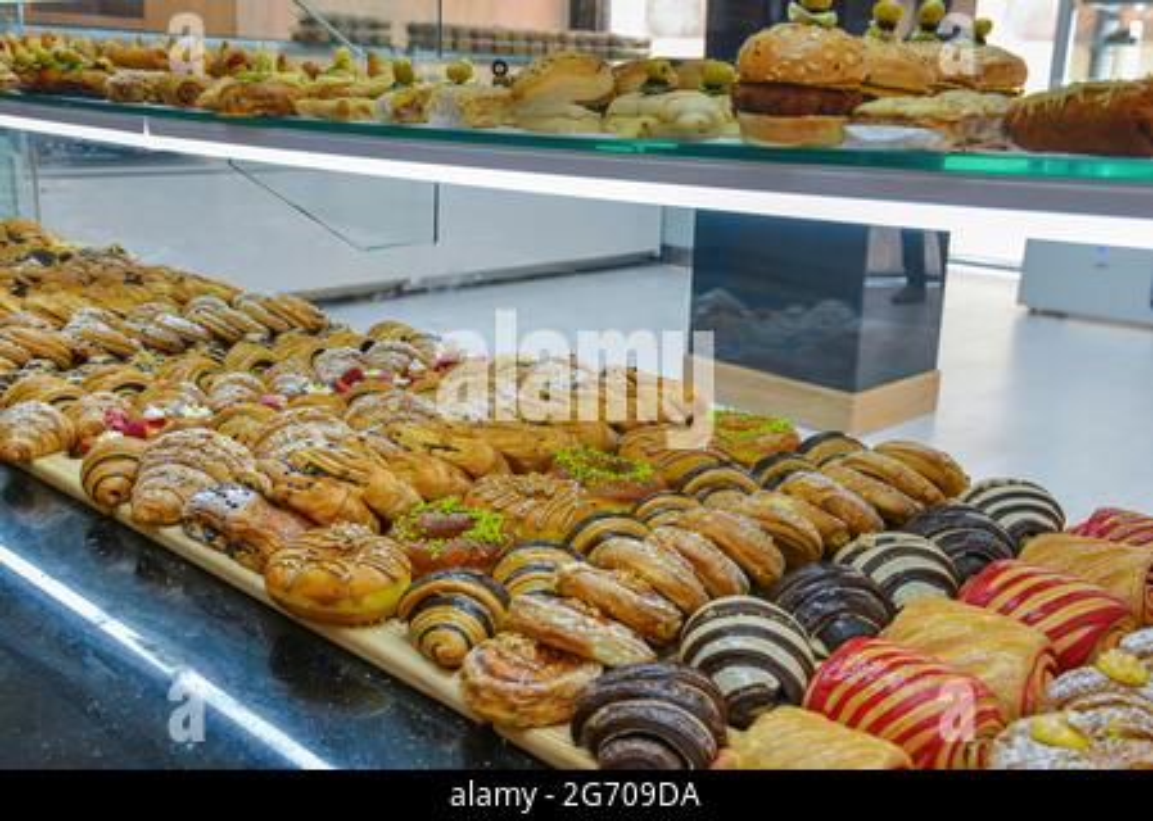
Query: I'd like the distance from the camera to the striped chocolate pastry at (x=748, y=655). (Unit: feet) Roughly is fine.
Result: ~4 ft
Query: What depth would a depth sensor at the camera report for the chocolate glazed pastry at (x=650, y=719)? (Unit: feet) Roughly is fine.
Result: ~3 ft
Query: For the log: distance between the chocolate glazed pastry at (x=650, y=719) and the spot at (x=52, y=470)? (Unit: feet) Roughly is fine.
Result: ~2 ft
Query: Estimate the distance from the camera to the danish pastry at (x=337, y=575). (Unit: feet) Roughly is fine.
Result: ~4 ft
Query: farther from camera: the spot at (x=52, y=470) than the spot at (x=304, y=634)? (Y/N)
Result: Y
